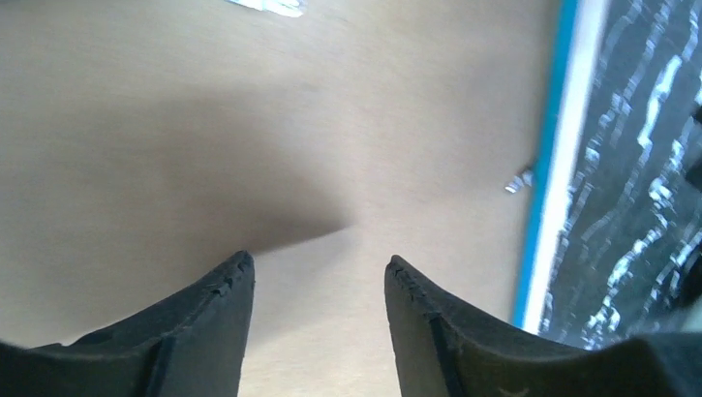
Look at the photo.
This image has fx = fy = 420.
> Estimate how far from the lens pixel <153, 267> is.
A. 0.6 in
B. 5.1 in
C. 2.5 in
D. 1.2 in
B. 5.1 in
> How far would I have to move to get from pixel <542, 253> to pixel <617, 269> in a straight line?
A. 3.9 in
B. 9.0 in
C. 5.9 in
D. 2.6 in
C. 5.9 in
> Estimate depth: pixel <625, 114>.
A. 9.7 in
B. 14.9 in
A. 9.7 in
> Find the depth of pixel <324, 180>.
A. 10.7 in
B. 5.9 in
B. 5.9 in
